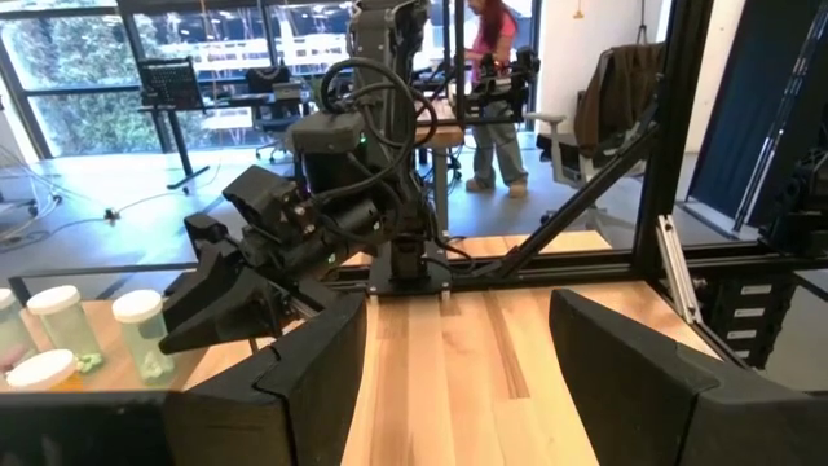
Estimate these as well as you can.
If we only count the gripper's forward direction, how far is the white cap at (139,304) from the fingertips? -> Approx. 14.3 centimeters
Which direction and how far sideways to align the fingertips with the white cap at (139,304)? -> Left by 19.4 centimeters
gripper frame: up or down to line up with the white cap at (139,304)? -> Down
